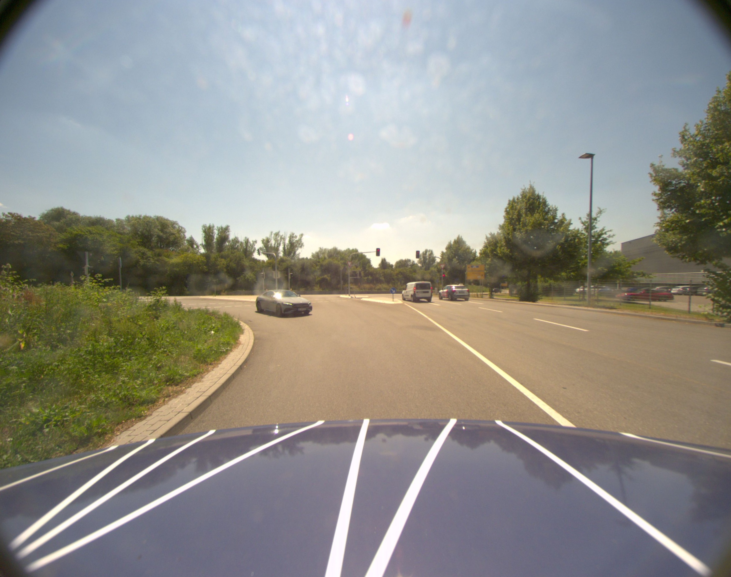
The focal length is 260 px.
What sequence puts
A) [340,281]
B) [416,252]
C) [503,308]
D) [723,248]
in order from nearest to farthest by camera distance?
[723,248] → [503,308] → [416,252] → [340,281]

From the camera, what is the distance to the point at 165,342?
6.42m

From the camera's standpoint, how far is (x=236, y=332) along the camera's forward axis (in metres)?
9.23

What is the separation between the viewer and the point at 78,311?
5907mm

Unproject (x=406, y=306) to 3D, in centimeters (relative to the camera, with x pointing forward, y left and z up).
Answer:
(1945, -301, -116)

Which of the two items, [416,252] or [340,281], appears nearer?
[416,252]

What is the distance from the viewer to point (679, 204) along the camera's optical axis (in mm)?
8822

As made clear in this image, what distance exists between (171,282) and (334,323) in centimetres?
4306

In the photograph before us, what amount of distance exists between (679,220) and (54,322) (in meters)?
18.3

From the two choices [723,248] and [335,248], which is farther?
[335,248]

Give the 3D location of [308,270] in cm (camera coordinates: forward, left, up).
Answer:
(5727, 1295, 464)

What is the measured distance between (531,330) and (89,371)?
10934 mm

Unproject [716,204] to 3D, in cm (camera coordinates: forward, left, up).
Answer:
(754, -1027, 254)

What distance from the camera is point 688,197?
8.42 m

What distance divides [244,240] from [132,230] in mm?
18644

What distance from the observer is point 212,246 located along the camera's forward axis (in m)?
53.7

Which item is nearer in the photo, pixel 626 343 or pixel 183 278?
pixel 626 343

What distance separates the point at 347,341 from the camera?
824 cm

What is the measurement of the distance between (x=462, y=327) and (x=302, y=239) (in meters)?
60.5

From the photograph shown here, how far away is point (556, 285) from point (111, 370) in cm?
4458

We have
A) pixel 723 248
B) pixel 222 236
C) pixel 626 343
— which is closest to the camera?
pixel 626 343

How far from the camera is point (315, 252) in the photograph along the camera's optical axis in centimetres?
7534

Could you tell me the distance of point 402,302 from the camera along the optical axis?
74.1 ft
